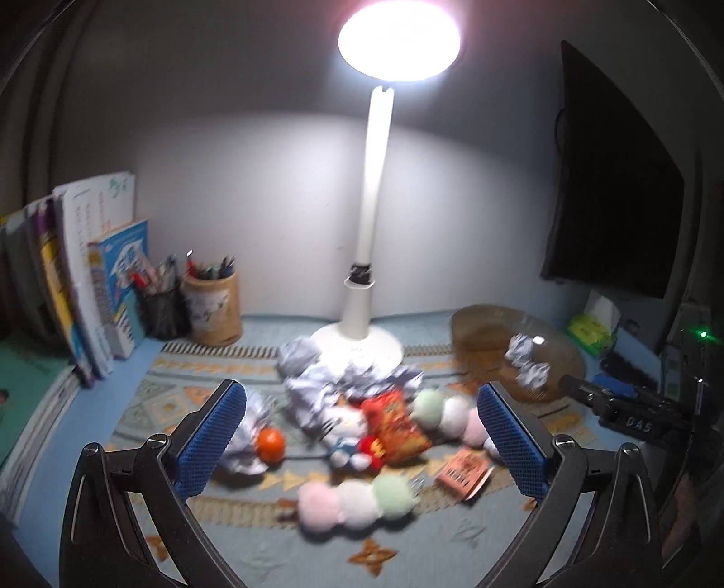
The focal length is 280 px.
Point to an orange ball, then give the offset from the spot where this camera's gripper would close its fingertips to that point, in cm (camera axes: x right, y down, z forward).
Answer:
(270,446), offset (-9.1, 11.5, 11.9)

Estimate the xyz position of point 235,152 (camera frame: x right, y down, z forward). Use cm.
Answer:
(-20.5, -24.9, 38.3)

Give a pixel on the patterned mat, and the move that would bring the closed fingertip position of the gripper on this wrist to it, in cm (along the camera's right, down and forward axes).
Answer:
[181,398], offset (-24.7, 10.0, 18.3)

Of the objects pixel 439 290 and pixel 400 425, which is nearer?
pixel 400 425

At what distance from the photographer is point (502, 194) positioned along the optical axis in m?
0.483

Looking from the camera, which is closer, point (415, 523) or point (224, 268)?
point (415, 523)

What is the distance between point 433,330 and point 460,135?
1.285 ft

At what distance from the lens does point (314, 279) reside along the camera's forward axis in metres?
0.506

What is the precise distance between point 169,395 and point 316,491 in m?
0.257

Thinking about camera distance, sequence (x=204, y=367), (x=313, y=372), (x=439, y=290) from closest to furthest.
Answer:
(x=313, y=372) < (x=204, y=367) < (x=439, y=290)

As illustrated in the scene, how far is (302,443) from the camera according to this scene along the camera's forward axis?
0.292 metres

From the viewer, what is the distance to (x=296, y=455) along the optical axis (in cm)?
27.6

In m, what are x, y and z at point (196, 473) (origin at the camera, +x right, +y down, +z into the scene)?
(-0.050, 0.053, 0.063)

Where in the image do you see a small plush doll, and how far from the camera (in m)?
(344, 434), 0.278 m

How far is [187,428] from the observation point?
0.071 meters

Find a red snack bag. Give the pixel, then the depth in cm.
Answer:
(398, 428), 27.8 cm

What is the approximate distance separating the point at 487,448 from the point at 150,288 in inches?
22.10

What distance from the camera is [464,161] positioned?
44.6 cm

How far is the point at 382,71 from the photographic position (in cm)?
29.3

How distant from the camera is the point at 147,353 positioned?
0.378 metres

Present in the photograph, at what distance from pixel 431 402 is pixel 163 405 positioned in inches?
14.08
